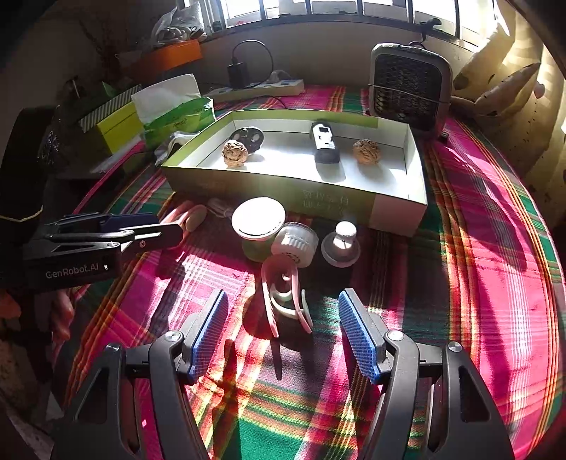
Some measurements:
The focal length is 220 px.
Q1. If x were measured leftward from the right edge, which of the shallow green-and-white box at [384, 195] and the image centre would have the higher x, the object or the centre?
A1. The centre

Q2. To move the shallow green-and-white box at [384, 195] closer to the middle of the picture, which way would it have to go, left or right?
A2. Left

